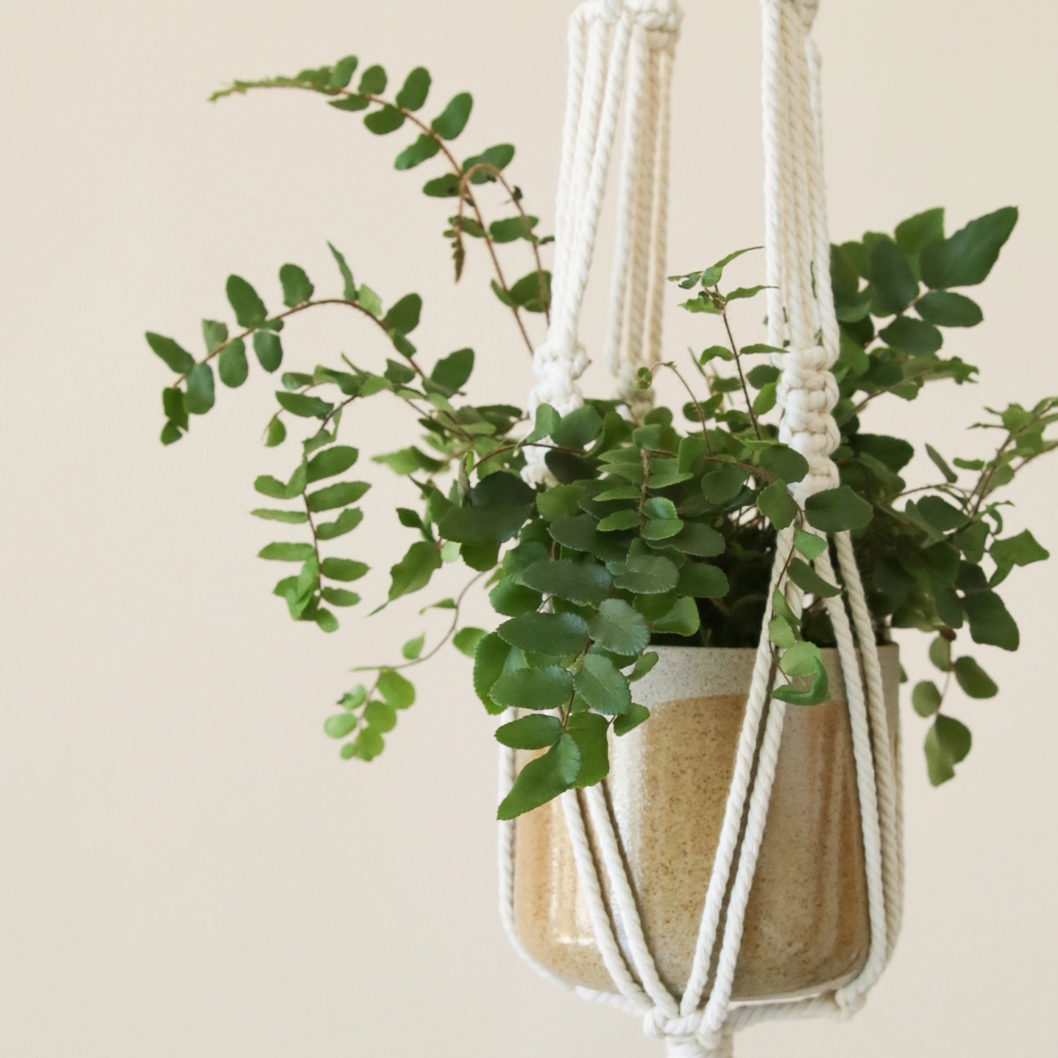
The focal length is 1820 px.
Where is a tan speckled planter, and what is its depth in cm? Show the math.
Location: (689, 827)
Endpoints: (520, 935), (895, 738)
Apparent span = √((895 − 520)² + (935 − 738)²) = 424 px
True span ≈ 15.4 cm
Depth = focal length × true span / apparent span = 1820 × 15.4 / 424 = 66.1 cm
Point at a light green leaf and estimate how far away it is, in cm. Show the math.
Location: (569, 580)
Endpoints: (522, 574), (609, 586)
Apparent span = √((609 − 522)² + (586 − 574)²) = 88 px
True span ≈ 3.0 cm
Depth = focal length × true span / apparent span = 1820 × 3.0 / 88 = 62.0 cm
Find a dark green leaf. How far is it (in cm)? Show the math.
Location: (968, 251)
Endpoints: (926, 282), (1017, 214)
Apparent span = √((1017 − 926)² + (282 − 214)²) = 114 px
True span ≈ 4.7 cm
Depth = focal length × true span / apparent span = 1820 × 4.7 / 114 = 75.0 cm
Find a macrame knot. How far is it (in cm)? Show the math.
Location: (809, 415)
Endpoints: (803, 348), (817, 491)
Apparent span = √((817 − 803)² + (491 − 348)²) = 144 px
True span ≈ 5.2 cm
Depth = focal length × true span / apparent span = 1820 × 5.2 / 144 = 65.7 cm
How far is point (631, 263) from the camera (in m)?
0.786
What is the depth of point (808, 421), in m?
0.663
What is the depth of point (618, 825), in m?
0.670
